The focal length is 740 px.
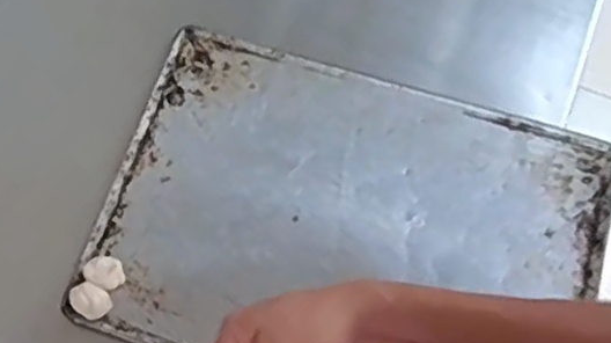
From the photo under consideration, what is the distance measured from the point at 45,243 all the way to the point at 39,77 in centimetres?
18.6

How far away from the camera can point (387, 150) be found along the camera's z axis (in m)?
0.759

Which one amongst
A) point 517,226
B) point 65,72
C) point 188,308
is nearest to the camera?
point 188,308

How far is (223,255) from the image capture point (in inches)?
27.10

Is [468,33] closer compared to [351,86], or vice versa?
[351,86]

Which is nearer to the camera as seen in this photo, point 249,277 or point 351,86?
point 249,277

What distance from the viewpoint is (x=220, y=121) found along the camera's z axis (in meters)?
0.745

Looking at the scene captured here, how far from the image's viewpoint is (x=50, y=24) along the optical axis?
0.812m

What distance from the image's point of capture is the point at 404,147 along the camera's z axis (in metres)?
0.761

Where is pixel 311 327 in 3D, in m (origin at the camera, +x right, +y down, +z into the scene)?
(0.004, 0.100, 0.477)

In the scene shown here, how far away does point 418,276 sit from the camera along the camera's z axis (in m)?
0.710

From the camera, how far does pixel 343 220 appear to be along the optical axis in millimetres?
722

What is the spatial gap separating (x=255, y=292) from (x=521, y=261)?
249 mm

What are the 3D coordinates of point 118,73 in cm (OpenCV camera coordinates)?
(-21.6, -11.4, 84.9)

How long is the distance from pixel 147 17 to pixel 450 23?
0.337 metres

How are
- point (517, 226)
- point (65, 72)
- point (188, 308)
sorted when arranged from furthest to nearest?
point (65, 72), point (517, 226), point (188, 308)

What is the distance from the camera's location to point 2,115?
77.5 centimetres

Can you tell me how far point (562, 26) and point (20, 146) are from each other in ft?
1.984

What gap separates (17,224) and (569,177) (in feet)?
1.860

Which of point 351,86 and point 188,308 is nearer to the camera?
point 188,308

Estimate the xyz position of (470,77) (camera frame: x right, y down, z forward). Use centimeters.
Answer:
(16.6, -9.6, 81.4)

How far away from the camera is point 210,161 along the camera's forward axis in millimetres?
724

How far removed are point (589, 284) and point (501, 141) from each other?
157 millimetres
